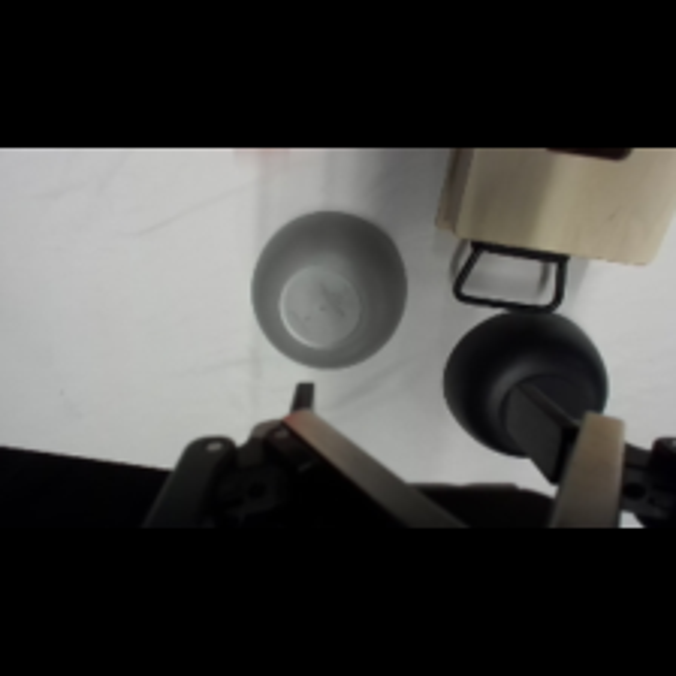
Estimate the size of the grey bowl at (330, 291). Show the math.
True size ≈ 16.0 cm
Edges: (330, 212), (330, 366)
Size in pixels = 366 - 212 = 154 px
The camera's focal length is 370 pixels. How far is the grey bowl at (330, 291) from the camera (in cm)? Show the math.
Depth = focal length · true size / size in pixels = 370 · 16.0 / 154 = 38.4 cm
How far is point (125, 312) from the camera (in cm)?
44.5
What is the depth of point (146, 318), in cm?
44.5
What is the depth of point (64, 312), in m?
0.450
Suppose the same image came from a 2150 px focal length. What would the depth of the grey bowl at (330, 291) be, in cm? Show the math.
Depth = focal length · true size / size in pixels = 2150 · 16.0 / 154 = 223.4 cm
